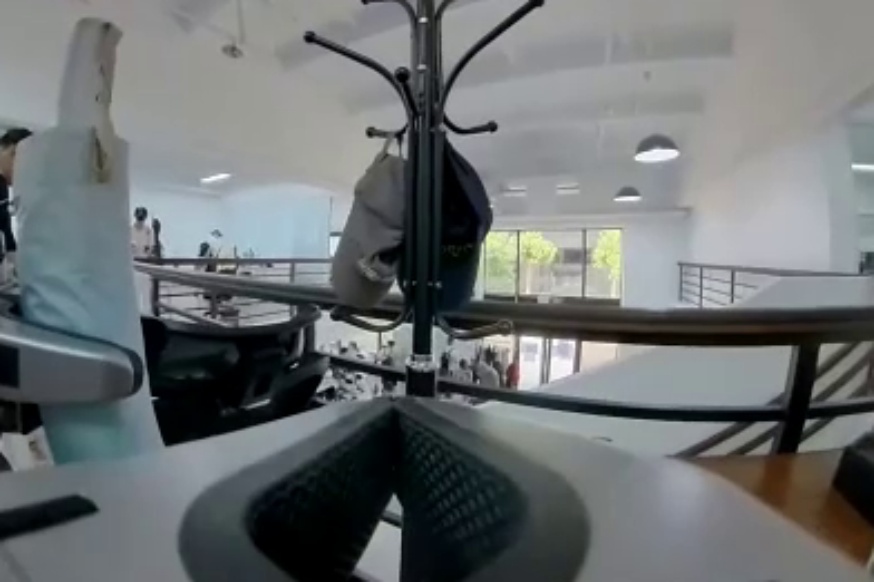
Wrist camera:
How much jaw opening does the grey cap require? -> Around 4 inches.
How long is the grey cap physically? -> Around 11 inches.
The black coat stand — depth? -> Around 20 inches.
